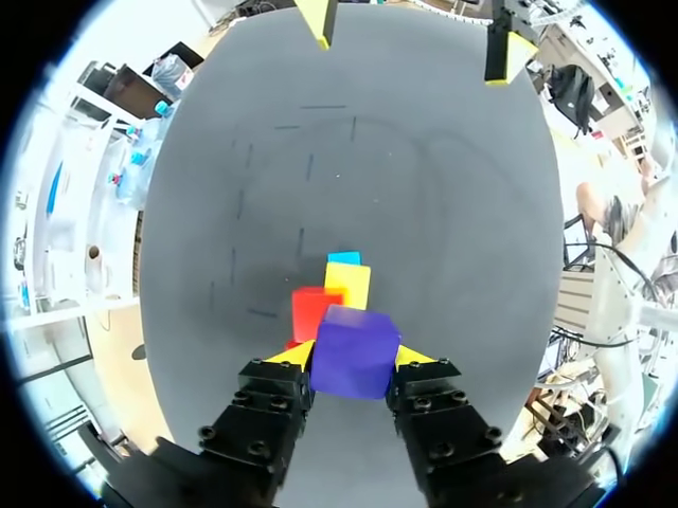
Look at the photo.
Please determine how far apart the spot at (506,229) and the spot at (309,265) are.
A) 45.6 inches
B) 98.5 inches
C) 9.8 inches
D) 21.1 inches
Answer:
C
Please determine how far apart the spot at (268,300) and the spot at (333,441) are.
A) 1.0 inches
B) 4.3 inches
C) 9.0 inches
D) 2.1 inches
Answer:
C
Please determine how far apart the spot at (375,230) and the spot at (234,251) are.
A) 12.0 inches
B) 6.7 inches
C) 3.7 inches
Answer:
B
